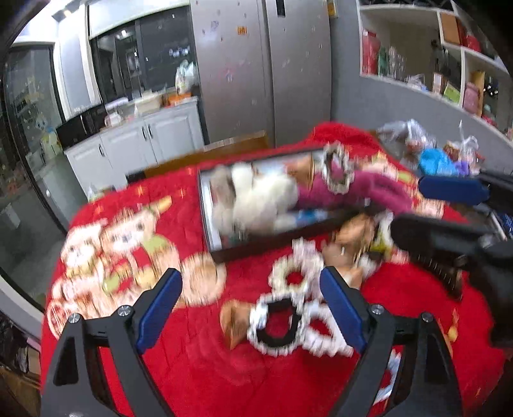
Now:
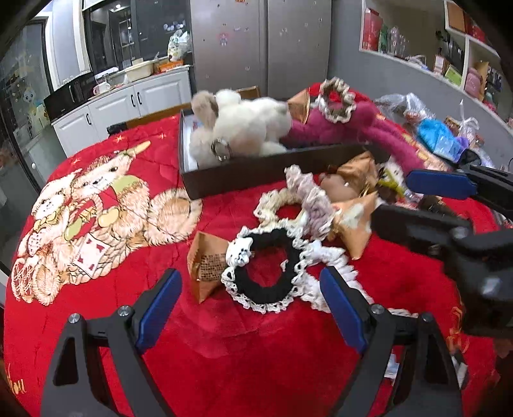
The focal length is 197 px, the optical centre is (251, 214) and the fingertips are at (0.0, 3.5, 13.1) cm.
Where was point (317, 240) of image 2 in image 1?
[316, 301]
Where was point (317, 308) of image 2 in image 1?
[313, 352]
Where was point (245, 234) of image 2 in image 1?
[263, 304]
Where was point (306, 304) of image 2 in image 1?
[306, 351]
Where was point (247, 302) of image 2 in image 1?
[264, 347]
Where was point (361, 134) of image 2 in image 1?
[360, 196]
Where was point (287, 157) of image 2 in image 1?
[294, 231]
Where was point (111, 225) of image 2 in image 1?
[148, 283]
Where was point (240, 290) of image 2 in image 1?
[260, 338]
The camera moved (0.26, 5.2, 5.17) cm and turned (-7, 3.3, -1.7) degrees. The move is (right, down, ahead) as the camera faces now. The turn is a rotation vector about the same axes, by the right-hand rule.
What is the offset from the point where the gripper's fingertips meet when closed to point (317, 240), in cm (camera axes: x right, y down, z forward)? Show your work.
Match in image 1: (316, 301)
Lens distortion: too large to triangulate
Estimated depth ≈ 15.5 cm
Right of the camera ≈ 5.5 cm
Down from the camera ≈ 2.1 cm
From the fingertips = (right, down, depth) - fingertips = (5.5, 2.1, 15.5) - (0.0, 3.5, 13.1) = (5.5, -1.4, 2.4) cm
Is that point where the fingertips would close? no
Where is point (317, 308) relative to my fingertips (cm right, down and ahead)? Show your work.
Match in image 1: (313, 352)
Lens distortion: too large to triangulate
Estimated depth ≈ 11.7 cm
Right of the camera ≈ 4.5 cm
Down from the camera ≈ 6.3 cm
From the fingertips = (right, down, depth) - fingertips = (4.5, 6.3, 11.7) - (0.0, 3.5, 13.1) = (4.5, 2.8, -1.4) cm
Is that point where the fingertips would close? no
